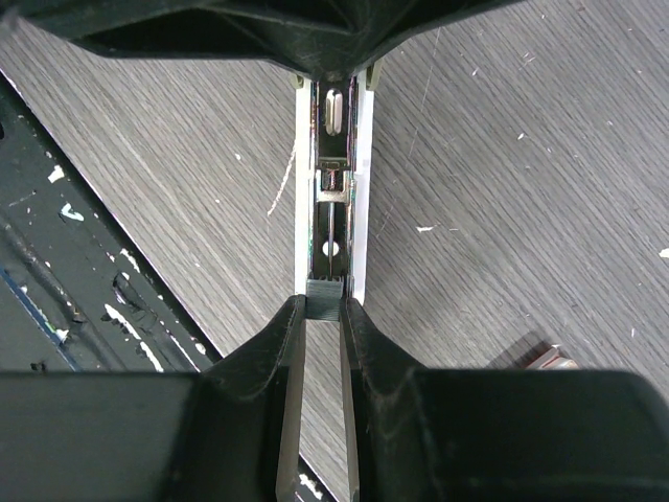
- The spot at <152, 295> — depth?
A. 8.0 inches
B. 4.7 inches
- A.
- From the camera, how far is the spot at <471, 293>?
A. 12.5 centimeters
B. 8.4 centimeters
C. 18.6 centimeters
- C.
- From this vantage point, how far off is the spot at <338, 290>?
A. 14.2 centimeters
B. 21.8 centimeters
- A.
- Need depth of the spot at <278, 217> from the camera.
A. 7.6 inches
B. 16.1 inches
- A.
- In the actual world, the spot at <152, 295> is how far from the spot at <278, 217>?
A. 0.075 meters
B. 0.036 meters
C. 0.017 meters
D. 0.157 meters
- A.
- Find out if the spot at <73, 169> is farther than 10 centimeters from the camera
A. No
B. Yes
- B.
